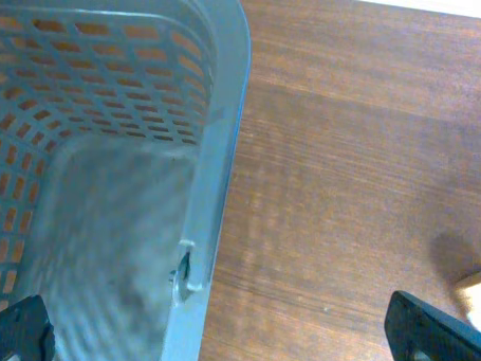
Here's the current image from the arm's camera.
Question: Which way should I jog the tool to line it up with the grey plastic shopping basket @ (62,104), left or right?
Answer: From what I can see, left.

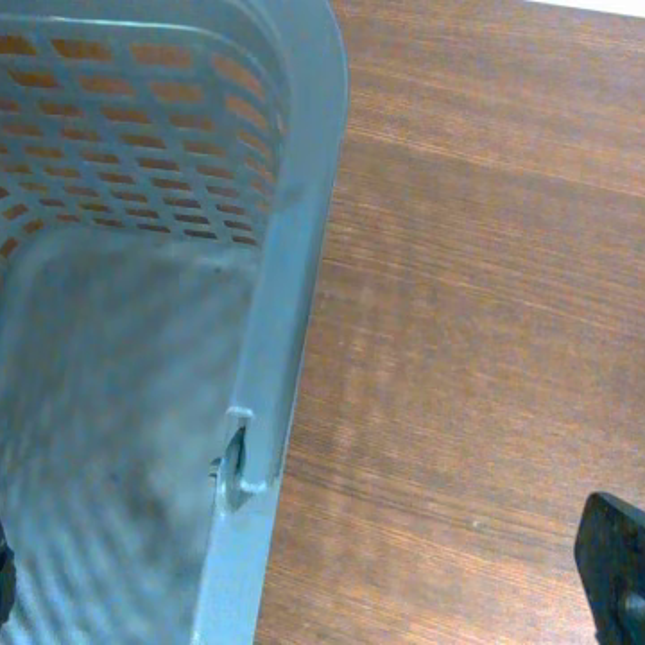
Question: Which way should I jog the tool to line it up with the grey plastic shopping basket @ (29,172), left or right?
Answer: From what I can see, left.

